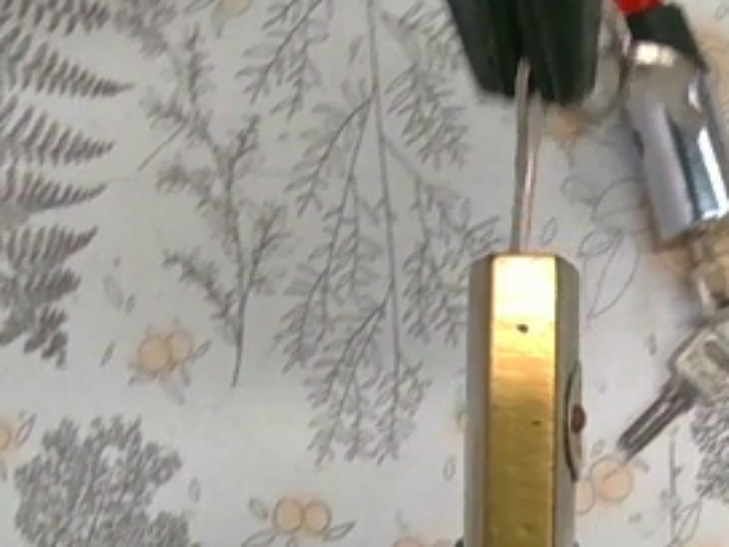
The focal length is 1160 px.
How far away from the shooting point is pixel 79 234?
13.94 inches

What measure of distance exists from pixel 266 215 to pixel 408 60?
0.060m

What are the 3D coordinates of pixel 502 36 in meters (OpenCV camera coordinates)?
(0.015, -0.025, 0.124)

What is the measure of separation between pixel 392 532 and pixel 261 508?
0.126 feet

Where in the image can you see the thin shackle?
(523, 170)

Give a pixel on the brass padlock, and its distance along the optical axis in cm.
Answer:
(521, 408), 11.5 cm

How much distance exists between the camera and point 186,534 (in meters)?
0.334

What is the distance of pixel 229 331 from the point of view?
0.340m

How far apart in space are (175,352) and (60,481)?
5.0cm

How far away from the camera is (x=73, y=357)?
349mm

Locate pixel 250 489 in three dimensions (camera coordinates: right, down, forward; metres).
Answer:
(-0.032, 0.062, 0.332)

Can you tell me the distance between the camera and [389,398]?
327 mm

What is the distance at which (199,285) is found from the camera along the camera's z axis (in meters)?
0.344

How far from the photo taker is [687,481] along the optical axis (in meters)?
0.305

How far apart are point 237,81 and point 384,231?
0.204 ft

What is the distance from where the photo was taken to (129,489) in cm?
33.9
